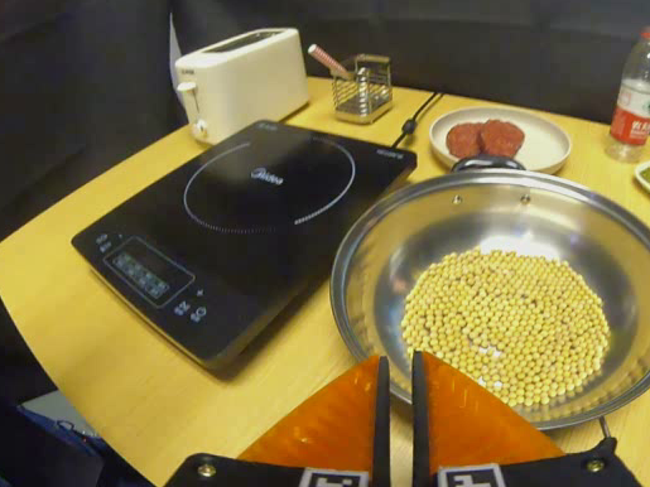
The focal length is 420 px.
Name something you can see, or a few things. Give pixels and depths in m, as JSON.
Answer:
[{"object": "black induction cooktop", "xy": [244, 228], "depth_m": 0.378}, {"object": "white toaster", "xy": [240, 81], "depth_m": 0.556}]

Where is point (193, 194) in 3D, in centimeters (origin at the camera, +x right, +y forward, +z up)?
(-14.6, 42.9, 5.7)

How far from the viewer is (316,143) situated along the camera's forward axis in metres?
0.496

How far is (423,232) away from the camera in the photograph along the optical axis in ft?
1.156

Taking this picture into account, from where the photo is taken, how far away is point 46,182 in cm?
97.8

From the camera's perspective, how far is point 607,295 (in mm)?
279

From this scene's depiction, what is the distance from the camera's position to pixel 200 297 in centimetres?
31.7

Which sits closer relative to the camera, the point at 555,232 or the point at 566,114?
the point at 555,232

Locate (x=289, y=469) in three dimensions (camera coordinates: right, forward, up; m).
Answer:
(-0.010, 0.077, -0.057)

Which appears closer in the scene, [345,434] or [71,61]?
[345,434]

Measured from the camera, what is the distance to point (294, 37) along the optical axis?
60.6cm

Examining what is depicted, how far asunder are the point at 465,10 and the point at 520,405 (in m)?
0.701

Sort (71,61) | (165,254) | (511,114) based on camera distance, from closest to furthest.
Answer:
(165,254) < (511,114) < (71,61)

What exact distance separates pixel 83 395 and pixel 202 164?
33.2 centimetres

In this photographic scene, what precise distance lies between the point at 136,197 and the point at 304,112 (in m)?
0.392

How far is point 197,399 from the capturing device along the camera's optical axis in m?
0.295

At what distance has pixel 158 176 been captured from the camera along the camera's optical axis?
57.5 centimetres

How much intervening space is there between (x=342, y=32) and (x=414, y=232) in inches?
24.16
